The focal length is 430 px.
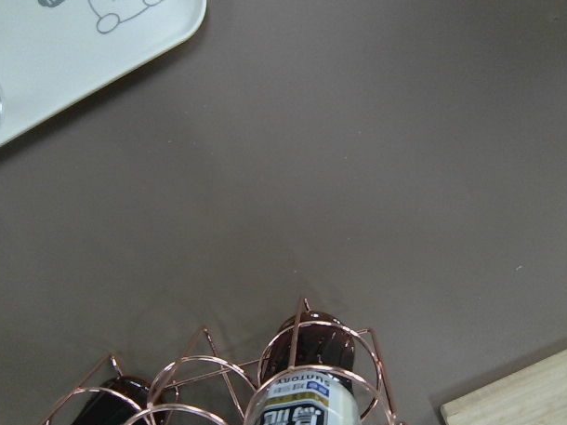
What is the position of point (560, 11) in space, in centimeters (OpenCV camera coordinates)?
(21.5, -15.5, 32.6)

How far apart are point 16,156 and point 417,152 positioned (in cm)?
32.0

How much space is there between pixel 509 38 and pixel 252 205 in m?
0.240

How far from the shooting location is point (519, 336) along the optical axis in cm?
37.1

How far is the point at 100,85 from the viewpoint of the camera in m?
0.330

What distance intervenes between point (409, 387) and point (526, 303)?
124 millimetres

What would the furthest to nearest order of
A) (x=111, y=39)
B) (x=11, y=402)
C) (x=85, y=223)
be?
(x=11, y=402)
(x=85, y=223)
(x=111, y=39)

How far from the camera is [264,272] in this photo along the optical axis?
360mm

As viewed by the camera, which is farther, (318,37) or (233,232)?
(233,232)

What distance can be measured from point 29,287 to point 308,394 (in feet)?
0.873

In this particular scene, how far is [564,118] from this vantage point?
341 millimetres

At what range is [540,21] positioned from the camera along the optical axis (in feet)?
1.074

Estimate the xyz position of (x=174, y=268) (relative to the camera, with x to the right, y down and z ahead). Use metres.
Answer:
(-0.091, 0.046, 0.359)

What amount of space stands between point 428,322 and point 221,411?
197 mm

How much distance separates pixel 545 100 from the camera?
33.8cm

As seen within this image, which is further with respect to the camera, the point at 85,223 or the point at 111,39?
the point at 85,223

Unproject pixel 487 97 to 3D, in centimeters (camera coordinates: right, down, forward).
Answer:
(16.2, -9.1, 33.7)

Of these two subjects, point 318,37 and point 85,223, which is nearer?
point 318,37

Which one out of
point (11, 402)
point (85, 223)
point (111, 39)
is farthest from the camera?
point (11, 402)

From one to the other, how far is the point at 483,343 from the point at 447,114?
0.199 m

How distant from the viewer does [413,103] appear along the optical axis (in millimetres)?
337

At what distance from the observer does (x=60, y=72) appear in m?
0.329

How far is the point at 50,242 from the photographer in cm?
35.4
